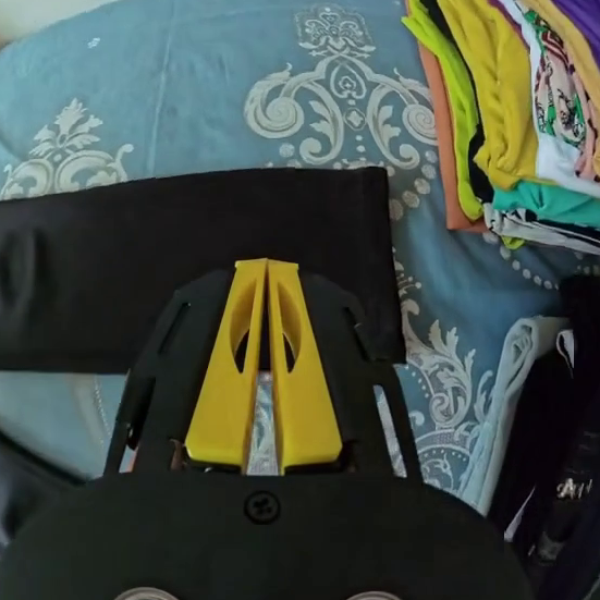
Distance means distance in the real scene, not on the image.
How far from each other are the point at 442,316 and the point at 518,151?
176 mm

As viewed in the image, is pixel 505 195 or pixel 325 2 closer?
pixel 505 195

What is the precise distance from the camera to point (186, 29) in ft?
1.11

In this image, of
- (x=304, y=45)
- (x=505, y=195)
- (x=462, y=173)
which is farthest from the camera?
(x=304, y=45)

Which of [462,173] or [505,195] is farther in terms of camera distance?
[462,173]

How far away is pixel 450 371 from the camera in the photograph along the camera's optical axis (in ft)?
0.96

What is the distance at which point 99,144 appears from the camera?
0.32 metres

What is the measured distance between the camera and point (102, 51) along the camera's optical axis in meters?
0.33

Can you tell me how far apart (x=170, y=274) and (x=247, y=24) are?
1.299ft

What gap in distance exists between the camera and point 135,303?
0.29 m

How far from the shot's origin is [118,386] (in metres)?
0.29

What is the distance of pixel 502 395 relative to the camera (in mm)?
238

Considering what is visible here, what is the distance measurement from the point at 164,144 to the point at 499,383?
0.45 metres

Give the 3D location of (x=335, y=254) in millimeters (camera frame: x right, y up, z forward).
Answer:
(36, 44, 297)

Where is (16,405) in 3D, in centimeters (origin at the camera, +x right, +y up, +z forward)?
(-36.2, -14.9, 27.8)

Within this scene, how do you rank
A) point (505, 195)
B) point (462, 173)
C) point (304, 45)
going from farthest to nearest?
point (304, 45) > point (462, 173) > point (505, 195)

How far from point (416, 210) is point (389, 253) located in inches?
2.59

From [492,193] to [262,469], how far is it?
0.34m

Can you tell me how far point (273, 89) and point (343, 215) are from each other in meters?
0.19

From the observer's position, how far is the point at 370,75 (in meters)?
0.33

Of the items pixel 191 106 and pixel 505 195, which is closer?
pixel 505 195

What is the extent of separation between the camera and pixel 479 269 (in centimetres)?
30.6

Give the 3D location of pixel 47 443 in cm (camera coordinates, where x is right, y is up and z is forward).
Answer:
(-30.4, -18.8, 27.4)
